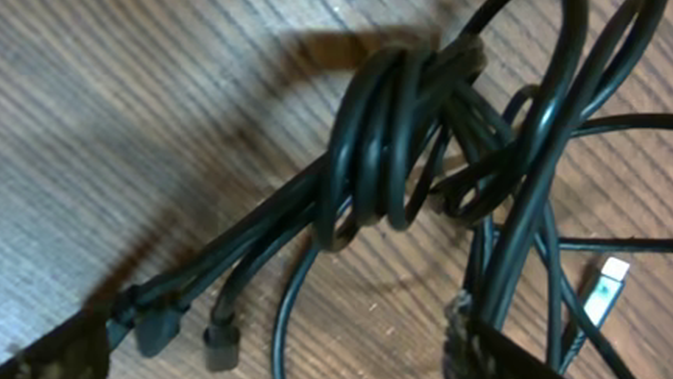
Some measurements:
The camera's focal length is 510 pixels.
measured depth of the surface at [630, 265] ... 22.0 centimeters
depth at the surface at [100, 343] ... 9.0 centimeters
the surface at [379, 17]/the surface at [505, 361] farther from lens ... the surface at [379, 17]
the surface at [488, 95] distance from lens ... 17.8 centimeters
the surface at [329, 127] depth estimate ... 16.4 centimeters
